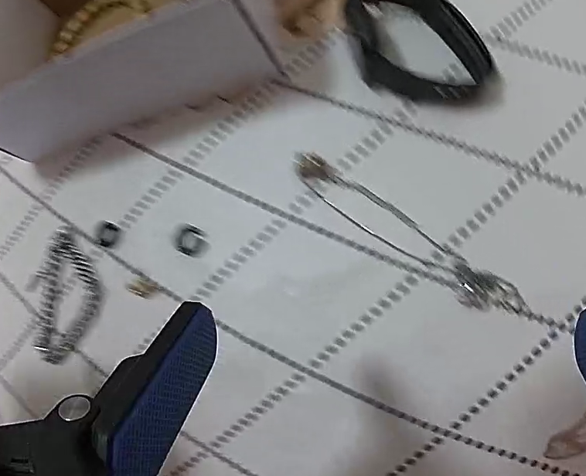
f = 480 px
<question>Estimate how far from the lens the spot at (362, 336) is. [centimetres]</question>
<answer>It's 19.5 cm away.</answer>
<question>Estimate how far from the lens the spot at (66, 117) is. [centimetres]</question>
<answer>It's 23.2 cm away.</answer>
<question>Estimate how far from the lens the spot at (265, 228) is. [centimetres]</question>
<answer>It's 21.8 cm away.</answer>
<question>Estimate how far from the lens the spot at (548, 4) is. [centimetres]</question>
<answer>It's 19.3 cm away.</answer>
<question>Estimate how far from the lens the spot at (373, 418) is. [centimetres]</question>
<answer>It's 18.7 cm away.</answer>
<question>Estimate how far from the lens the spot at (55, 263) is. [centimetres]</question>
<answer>It's 25.6 cm away.</answer>
